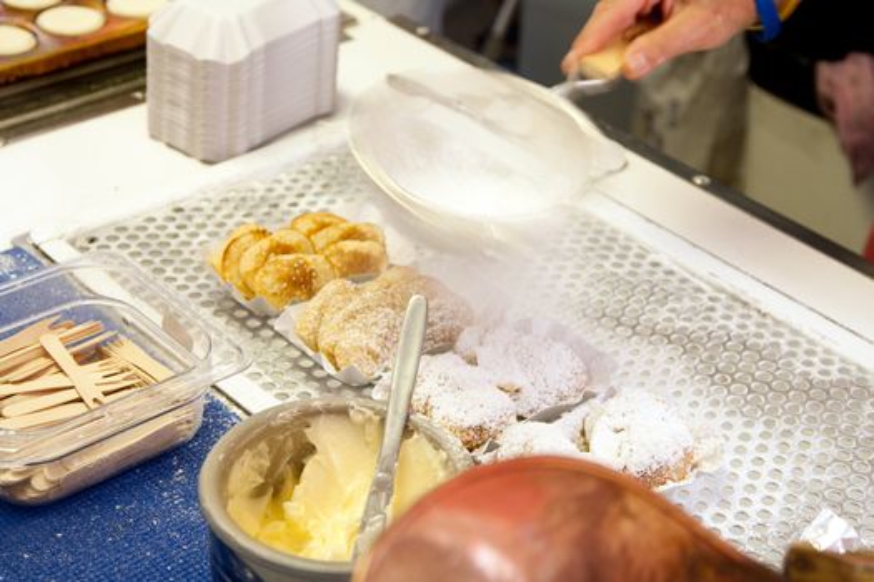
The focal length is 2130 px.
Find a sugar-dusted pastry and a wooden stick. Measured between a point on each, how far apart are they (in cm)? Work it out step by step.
Sugar-dusted pastry: pixel (380, 320), depth ≈ 153.9 cm
Wooden stick: pixel (72, 369), depth ≈ 144.6 cm
Difference across the image ≈ 20.9 cm
Depth difference = 153.9 - 144.6 = 9.3 cm
Straight-line distance = √(difference across the image² + depth difference²) = √(20.9² + 9.3²) = 22.9 cm
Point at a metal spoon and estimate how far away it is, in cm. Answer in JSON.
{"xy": [393, 424], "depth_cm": 128.5}
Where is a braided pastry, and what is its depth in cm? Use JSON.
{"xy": [298, 256], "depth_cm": 160.7}
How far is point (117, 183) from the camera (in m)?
1.764
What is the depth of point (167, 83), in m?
1.779
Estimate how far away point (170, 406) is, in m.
1.427
